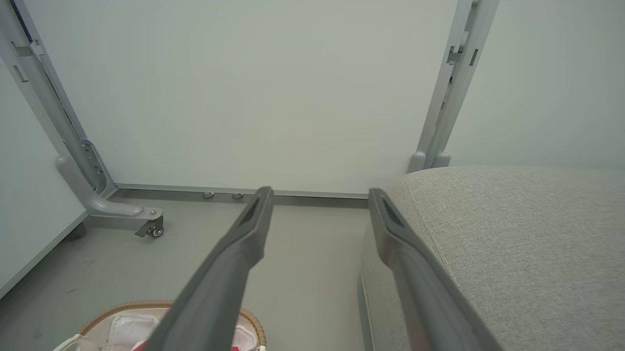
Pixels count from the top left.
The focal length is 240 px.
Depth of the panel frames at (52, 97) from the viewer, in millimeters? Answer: 583 mm, roughly.
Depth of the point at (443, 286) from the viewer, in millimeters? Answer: 62 mm, roughly.
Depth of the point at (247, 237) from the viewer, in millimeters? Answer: 81 mm, roughly.
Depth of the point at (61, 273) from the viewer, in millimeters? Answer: 589 mm, roughly.
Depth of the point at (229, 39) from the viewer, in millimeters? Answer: 536 mm, roughly.
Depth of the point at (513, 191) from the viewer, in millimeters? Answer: 323 mm, roughly.
